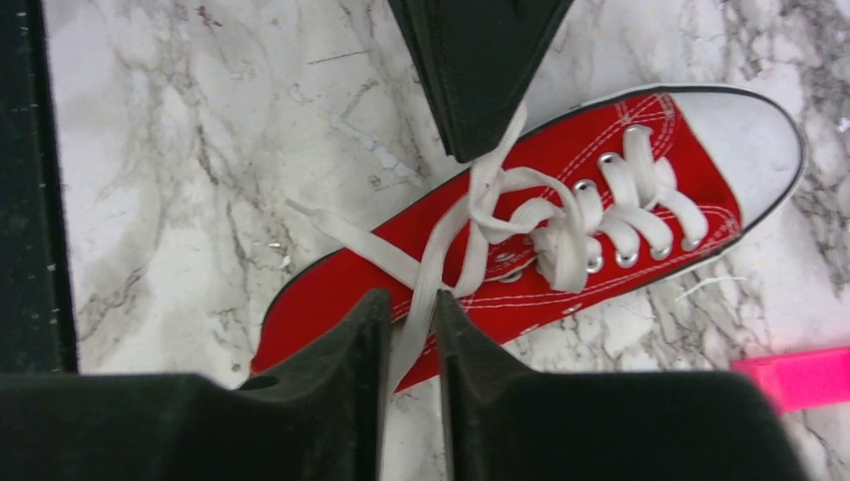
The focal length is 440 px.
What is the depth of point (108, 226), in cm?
20.5
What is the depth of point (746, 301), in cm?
22.1
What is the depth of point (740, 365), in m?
0.212
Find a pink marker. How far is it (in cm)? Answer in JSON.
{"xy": [804, 378], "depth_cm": 20.8}
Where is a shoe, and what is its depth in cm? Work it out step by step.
Position in the image: (632, 187)
Endpoints: (262, 329), (786, 113)
Size in pixels = √((786 − 262)² + (329 − 113)²) = 567 px
Real size ≈ 23.3 cm
Distance = focal length × real size ÷ size in pixels = 440 × 23.3 ÷ 567 = 18.1 cm
